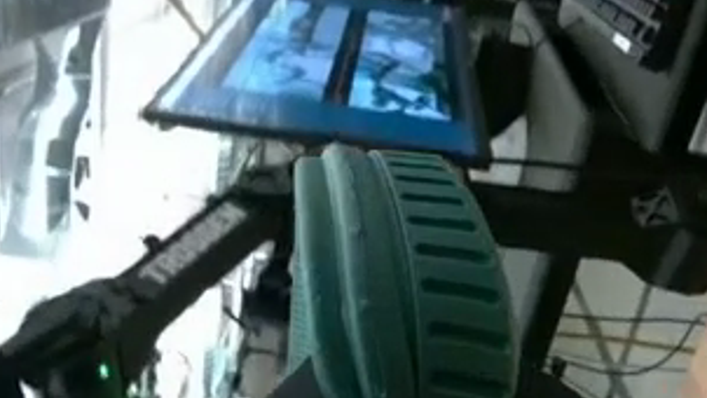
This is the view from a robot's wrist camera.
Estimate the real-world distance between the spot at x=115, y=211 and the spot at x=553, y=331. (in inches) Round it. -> About 154 in
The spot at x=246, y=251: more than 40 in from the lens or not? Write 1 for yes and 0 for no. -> 0
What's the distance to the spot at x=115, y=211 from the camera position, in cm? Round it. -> About 456 cm
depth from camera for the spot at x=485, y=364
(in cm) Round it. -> About 8 cm
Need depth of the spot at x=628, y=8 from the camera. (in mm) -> About 964 mm
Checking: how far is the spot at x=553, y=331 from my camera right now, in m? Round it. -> About 1.05 m
